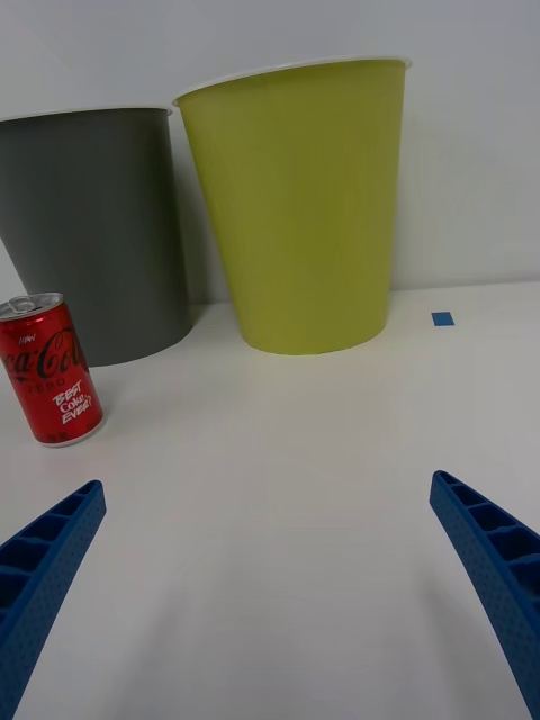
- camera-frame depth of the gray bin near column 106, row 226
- 39.4 cm.
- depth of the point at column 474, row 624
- 17.5 cm.
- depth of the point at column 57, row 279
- 41.1 cm.
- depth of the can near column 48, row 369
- 30.1 cm.
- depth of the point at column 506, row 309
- 45.5 cm.
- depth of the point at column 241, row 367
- 41.4 cm.
